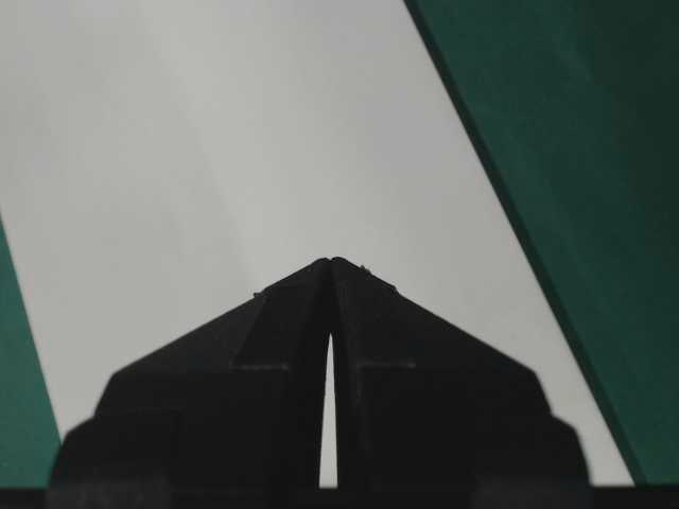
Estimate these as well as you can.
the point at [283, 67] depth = 34 cm
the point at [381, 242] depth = 32 cm
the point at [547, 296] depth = 32 cm
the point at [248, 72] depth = 34 cm
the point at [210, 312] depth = 31 cm
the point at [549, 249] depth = 32 cm
